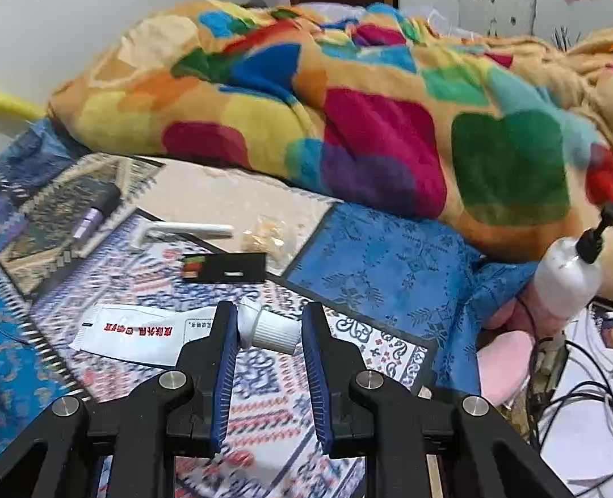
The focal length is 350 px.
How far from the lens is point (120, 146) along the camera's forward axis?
0.475 meters

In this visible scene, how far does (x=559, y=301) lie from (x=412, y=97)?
0.891ft

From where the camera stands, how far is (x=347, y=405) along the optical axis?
7.5 cm

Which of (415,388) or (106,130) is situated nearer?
(415,388)

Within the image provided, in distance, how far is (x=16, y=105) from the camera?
0.834 metres

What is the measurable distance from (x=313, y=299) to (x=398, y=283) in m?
0.070

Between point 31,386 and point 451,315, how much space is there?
35.7cm

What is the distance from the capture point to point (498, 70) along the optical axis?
0.360m

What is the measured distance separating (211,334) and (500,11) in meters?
1.701

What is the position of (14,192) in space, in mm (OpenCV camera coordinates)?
(-417, -76, 370)

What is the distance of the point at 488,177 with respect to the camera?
334mm

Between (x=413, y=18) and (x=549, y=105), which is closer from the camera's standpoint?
(x=549, y=105)

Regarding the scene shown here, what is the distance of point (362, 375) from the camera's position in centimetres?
8.1

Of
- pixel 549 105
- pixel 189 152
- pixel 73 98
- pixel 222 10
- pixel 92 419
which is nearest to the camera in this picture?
pixel 92 419

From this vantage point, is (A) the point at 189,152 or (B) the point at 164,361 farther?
(A) the point at 189,152

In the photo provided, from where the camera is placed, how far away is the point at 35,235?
34.4 cm

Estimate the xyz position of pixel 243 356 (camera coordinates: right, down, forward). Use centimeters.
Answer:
(-4.4, 7.9, 24.3)

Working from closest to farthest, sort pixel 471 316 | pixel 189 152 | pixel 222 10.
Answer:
pixel 471 316, pixel 189 152, pixel 222 10

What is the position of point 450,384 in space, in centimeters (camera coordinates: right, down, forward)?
(11.1, 10.3, 23.6)

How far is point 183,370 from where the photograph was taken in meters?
0.082

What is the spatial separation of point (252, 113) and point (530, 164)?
0.341 m

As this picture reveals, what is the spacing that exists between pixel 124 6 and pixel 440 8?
1604mm

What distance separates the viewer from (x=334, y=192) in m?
0.397
